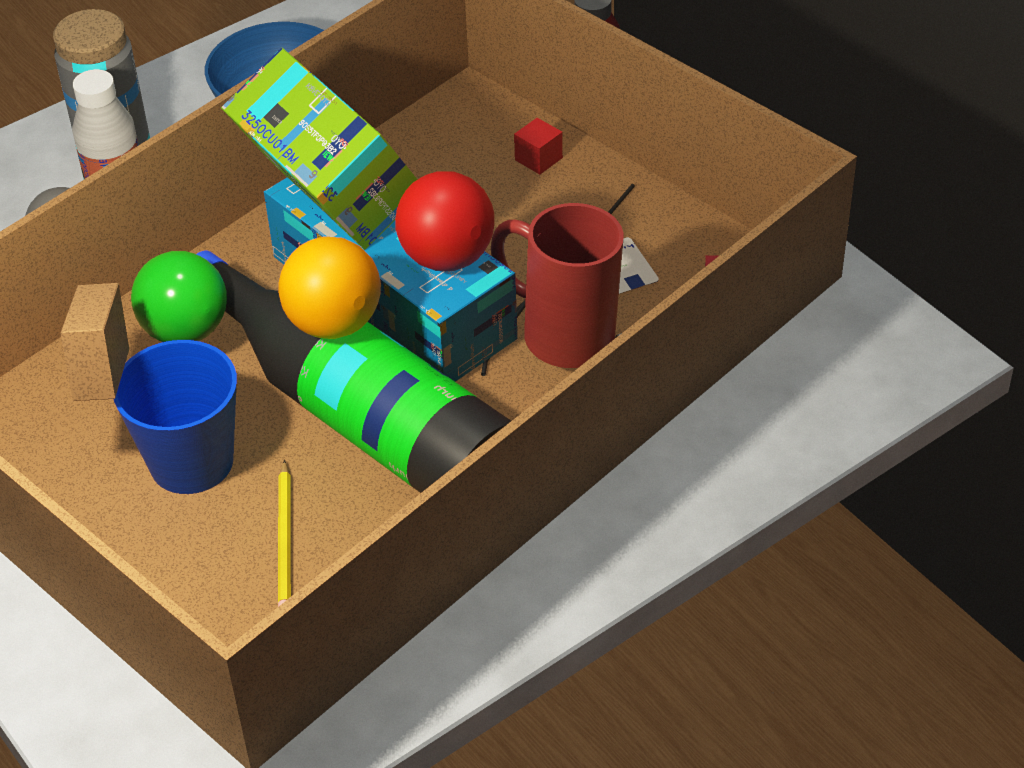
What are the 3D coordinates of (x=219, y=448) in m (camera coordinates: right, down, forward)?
(-0.200, 0.044, 1.383)

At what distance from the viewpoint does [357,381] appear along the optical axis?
1.381 metres

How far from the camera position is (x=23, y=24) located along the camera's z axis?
284.6 centimetres

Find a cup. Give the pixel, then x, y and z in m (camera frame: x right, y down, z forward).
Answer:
(178,399), at (-0.235, 0.011, 1.425)

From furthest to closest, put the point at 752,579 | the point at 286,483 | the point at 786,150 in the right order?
the point at 752,579
the point at 786,150
the point at 286,483

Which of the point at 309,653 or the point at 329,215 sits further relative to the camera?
the point at 329,215

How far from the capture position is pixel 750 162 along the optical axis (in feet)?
5.033

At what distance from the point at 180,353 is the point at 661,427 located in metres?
0.343

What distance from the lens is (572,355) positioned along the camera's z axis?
57.21 inches

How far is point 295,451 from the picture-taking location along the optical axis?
1433 millimetres

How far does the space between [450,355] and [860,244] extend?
0.638 metres

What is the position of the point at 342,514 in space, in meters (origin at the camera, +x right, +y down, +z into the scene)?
(-0.117, 0.090, 1.392)

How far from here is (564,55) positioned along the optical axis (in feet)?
5.332

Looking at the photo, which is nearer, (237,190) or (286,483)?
(286,483)

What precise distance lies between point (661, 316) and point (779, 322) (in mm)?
176

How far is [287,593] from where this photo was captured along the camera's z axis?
133.7 cm

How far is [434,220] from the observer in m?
1.400

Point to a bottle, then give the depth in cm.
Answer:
(364,387), 137.7 cm

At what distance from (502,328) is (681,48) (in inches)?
26.19
